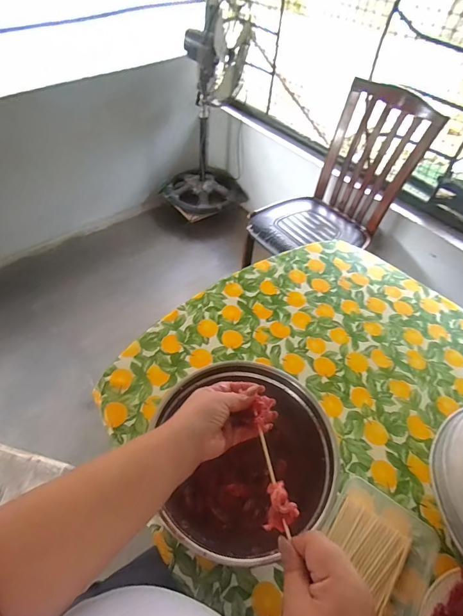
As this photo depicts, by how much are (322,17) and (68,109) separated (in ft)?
3.869

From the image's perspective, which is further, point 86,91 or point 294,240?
point 86,91

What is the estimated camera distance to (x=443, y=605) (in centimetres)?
51.3

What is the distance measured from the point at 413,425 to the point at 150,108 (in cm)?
185.3

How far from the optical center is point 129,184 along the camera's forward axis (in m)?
2.061

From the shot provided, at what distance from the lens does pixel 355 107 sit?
142.9 cm

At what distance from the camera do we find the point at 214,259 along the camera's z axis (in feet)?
6.741

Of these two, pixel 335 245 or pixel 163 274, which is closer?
pixel 335 245

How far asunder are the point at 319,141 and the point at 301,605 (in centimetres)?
183.9

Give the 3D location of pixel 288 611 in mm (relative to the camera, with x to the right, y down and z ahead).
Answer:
(51, 273, 321)

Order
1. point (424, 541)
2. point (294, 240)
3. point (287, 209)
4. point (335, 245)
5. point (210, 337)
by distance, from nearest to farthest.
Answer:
point (424, 541)
point (210, 337)
point (335, 245)
point (294, 240)
point (287, 209)

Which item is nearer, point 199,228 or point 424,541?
point 424,541

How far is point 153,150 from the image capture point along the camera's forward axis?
6.539 feet

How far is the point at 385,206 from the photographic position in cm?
144.1

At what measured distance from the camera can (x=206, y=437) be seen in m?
0.404

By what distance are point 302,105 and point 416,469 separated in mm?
1673

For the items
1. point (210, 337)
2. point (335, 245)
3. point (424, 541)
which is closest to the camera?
point (424, 541)

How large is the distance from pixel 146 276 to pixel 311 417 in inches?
57.96

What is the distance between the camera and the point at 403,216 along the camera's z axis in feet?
4.762

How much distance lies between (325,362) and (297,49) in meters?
1.557

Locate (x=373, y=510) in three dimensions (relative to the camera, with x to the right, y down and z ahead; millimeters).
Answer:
(238, 340, 601)

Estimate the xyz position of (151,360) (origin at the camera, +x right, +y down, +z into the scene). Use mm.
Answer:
(-168, 111, 753)

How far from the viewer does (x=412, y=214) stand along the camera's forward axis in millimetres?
1439
